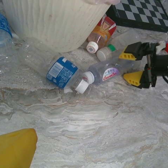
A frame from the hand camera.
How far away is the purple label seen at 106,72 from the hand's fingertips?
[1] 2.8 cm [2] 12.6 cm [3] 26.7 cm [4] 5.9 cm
3
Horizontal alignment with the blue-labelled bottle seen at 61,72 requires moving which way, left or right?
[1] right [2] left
2
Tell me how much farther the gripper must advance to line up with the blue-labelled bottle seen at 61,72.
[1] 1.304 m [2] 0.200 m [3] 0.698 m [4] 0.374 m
2
